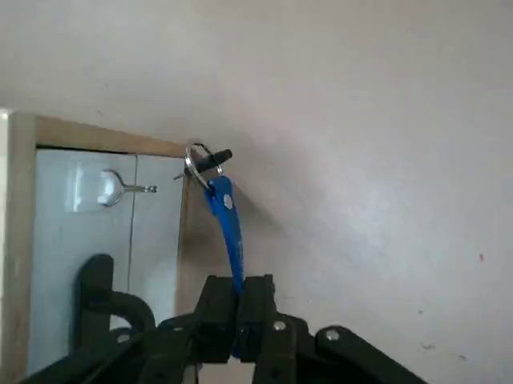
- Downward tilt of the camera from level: 84 deg
